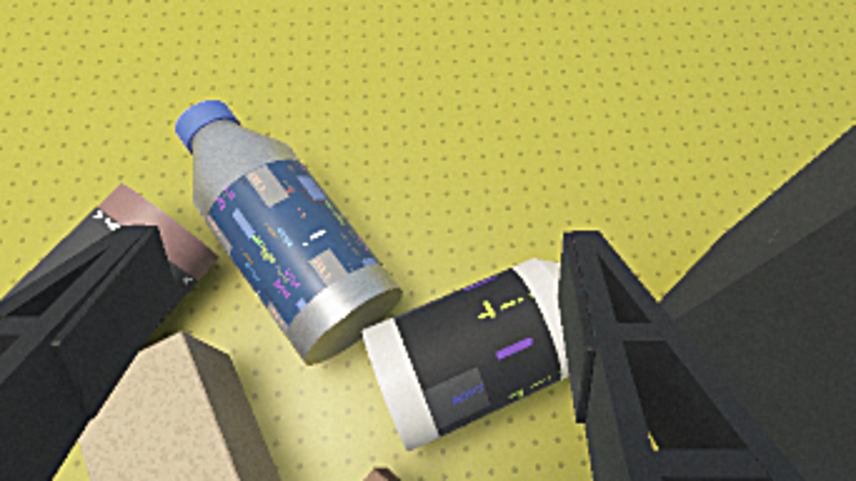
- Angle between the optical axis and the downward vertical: 19°
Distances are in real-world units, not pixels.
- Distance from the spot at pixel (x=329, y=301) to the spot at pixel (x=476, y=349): 6.8cm
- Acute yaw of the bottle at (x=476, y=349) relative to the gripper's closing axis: 25°
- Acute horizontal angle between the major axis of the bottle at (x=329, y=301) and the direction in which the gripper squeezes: 50°
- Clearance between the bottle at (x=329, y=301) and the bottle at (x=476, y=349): 0.5cm
